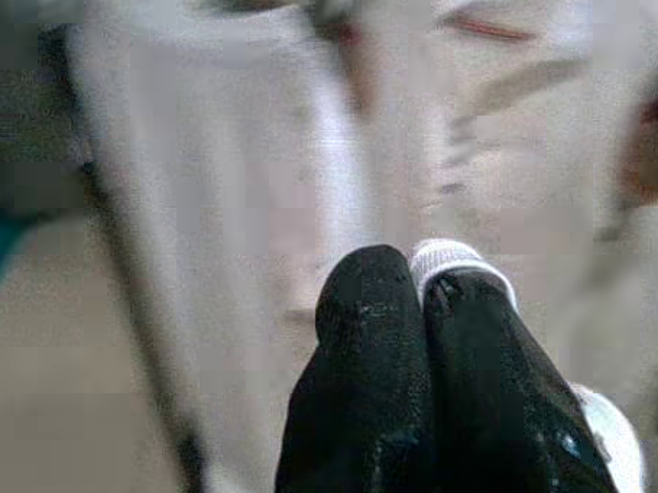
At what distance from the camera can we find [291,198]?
0.498 m

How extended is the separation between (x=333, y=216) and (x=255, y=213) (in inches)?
4.40

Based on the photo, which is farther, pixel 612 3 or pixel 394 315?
pixel 612 3

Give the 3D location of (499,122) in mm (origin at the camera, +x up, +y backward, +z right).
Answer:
(123, -569, 168)

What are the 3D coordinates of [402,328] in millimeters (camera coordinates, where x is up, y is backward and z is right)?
(-10, -71, 9)

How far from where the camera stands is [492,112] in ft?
1.858

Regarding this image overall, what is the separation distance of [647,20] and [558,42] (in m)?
0.069

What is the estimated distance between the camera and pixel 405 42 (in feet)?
1.889

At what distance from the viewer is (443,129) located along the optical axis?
604 mm

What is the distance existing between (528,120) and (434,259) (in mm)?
510

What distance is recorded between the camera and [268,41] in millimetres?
440

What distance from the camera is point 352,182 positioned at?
0.462 m

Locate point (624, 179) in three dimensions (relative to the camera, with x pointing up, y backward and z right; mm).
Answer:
(60, -516, 267)

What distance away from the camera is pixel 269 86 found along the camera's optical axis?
0.460 meters

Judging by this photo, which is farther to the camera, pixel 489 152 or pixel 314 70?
pixel 489 152

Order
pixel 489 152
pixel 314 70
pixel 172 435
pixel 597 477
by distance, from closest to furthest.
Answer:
pixel 597 477 < pixel 314 70 < pixel 489 152 < pixel 172 435

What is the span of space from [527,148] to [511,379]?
0.539m

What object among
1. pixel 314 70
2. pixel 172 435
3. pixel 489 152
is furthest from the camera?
pixel 172 435

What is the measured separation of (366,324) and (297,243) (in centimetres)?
44.7

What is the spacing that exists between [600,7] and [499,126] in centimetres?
14.3

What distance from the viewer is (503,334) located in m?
0.069

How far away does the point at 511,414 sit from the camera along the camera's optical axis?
6.0 cm

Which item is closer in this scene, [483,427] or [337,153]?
[483,427]
